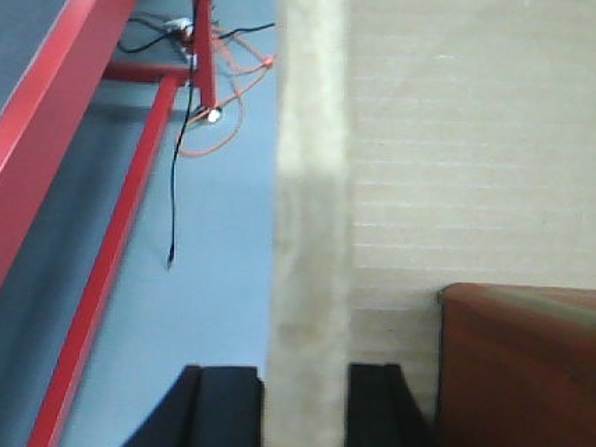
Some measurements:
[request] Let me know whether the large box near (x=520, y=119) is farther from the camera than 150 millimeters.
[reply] Yes.
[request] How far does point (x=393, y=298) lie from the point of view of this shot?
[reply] The image puts point (x=393, y=298) at a depth of 261 millimeters.
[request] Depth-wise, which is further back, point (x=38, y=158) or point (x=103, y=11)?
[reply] Between point (x=38, y=158) and point (x=103, y=11), the more distant from the lens is point (x=103, y=11).
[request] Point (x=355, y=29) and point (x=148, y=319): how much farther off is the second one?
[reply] Point (x=148, y=319) is farther from the camera than point (x=355, y=29) by 890 millimeters.
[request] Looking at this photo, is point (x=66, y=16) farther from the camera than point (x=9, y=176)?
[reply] Yes.
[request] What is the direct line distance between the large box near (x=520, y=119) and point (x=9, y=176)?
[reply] The actual distance between the large box near (x=520, y=119) and point (x=9, y=176) is close to 571 millimeters.
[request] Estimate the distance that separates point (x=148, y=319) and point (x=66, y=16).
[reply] Point (x=148, y=319) and point (x=66, y=16) are 525 millimeters apart.
